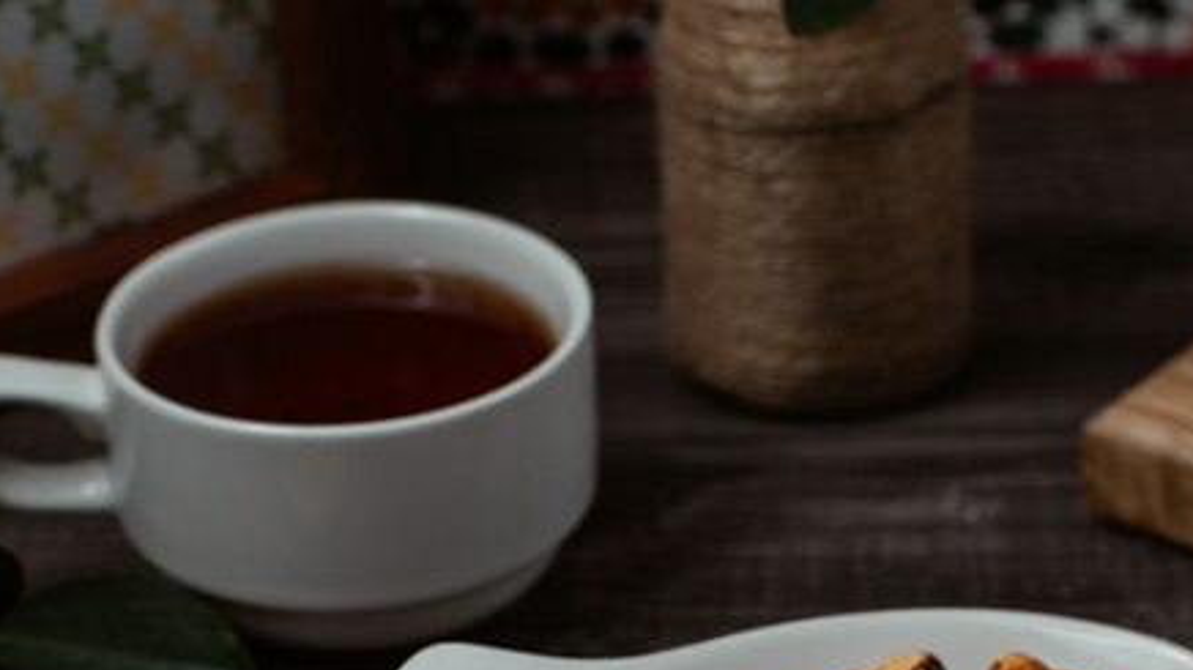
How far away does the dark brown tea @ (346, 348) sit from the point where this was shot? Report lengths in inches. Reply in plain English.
Depth: 30.4 inches.
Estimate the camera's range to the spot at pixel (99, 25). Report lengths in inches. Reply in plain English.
32.6 inches.
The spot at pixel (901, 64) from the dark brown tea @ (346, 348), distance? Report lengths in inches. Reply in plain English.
Roughly 4.7 inches in a straight line.
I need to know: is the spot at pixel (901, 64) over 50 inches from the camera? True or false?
False
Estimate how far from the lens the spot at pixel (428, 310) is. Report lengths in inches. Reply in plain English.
About 30.9 inches.
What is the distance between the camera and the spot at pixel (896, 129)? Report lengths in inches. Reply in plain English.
The spot at pixel (896, 129) sits about 31.5 inches away.
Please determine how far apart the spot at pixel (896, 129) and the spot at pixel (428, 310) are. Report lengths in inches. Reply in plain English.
3.8 inches
